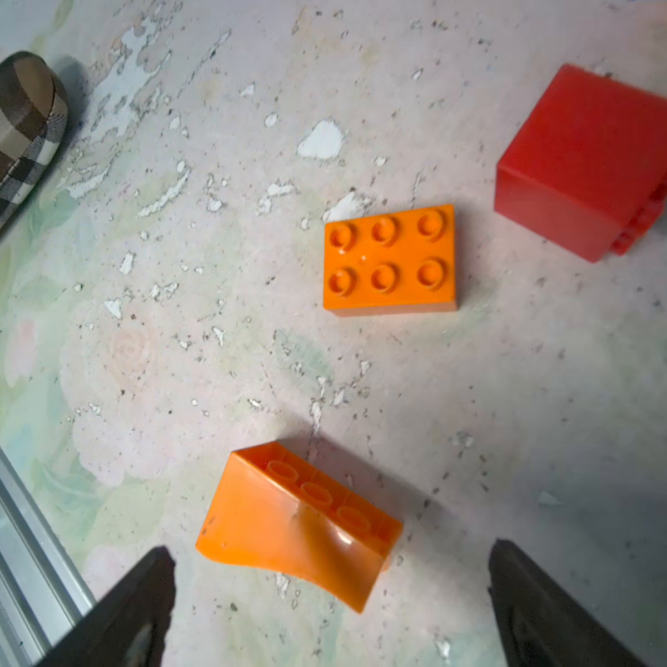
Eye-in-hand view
<question>For the gripper to line up with the red rectangular plastic brick at <600, 154>, what vertical move in the end effector's frame is needed?</question>
<answer>Go 8.6 cm up.</answer>
<question>The orange plastic brick at <289, 522> closer than 2 cm to the fingertips?</question>
<answer>No.</answer>
<question>lateral offset of the red rectangular plastic brick at <600, 154> from the end effector's fingertips.</question>
<answer>Maybe 7.5 cm to the right.</answer>
